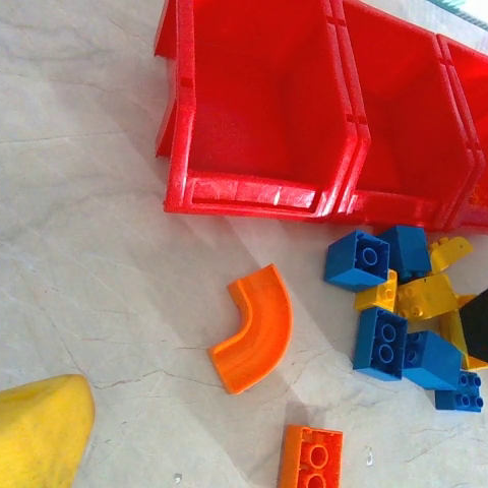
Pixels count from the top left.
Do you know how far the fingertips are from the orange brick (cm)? 17.9 cm
